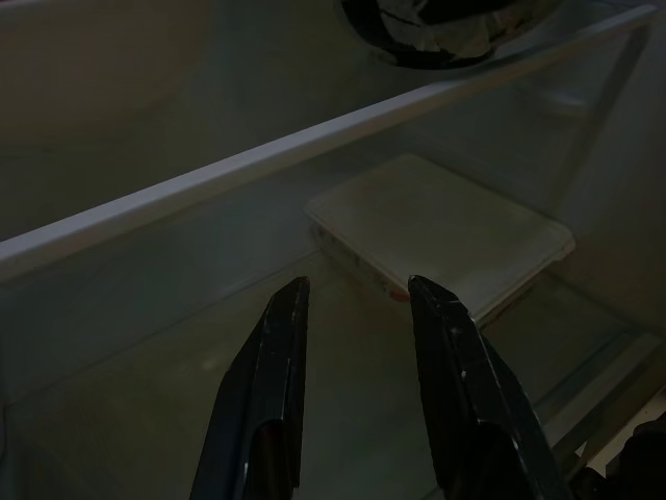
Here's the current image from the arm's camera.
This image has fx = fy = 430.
Question: Distance of the surface at (538, 284) from the lens?
Answer: 313 millimetres

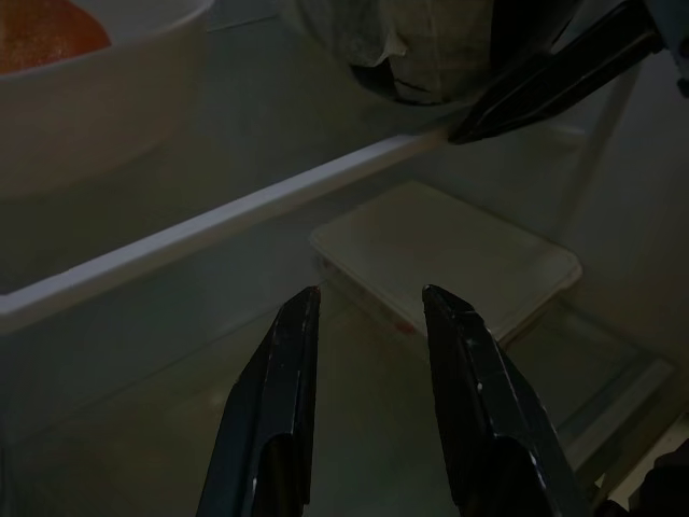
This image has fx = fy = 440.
Question: Distance of the surface at (498, 84) from the lens?
Answer: 146 millimetres

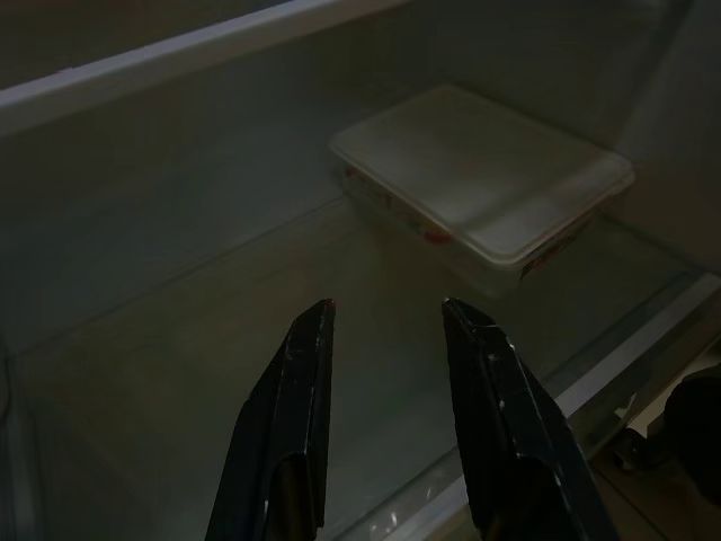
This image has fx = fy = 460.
Question: Distance of the surface at (576, 195) from the lens?
Answer: 270 millimetres

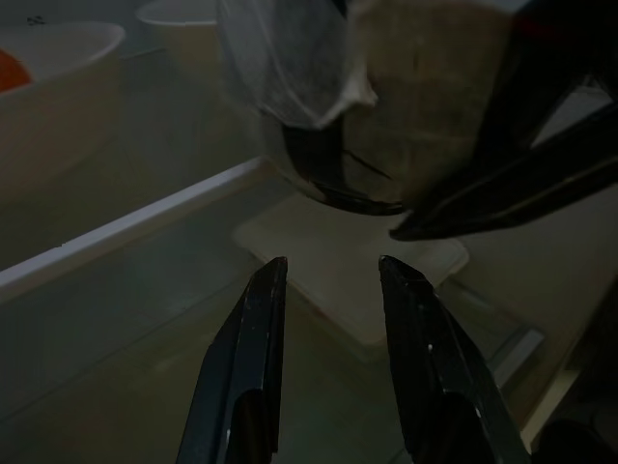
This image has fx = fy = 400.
Question: Distance of the surface at (262, 433) from the lens?
Answer: 71 millimetres

